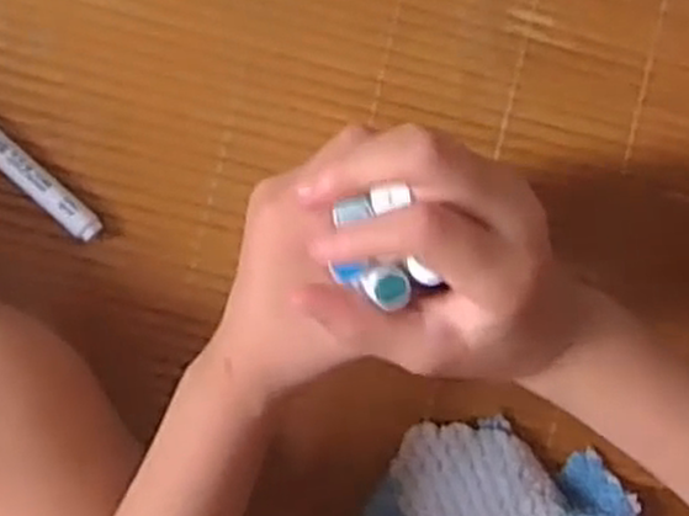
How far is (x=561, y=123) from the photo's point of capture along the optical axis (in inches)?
16.87

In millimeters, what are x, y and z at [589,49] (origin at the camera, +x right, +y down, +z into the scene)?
(113, -95, 429)

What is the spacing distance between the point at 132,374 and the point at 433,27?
205 millimetres

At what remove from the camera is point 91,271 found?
0.416 metres

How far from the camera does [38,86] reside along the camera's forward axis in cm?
41.6

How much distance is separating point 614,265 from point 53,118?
25.9 centimetres

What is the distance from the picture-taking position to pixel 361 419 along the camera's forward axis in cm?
42.5

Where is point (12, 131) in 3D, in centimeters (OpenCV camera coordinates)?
(-13.9, -5.3, 41.0)

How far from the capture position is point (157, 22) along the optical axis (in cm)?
42.2

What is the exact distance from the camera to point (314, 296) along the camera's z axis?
0.909 feet

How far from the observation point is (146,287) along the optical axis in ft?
1.369

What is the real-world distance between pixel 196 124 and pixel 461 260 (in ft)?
0.658

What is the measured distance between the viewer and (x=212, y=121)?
421 mm

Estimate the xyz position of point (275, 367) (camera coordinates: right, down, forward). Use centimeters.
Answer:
(-2.3, 3.7, 31.5)

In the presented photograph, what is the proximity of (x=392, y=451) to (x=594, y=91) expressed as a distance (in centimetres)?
19.0

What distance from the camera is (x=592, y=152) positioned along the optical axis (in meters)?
0.430

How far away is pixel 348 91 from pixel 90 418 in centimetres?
17.9

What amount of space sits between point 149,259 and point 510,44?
18.9 centimetres
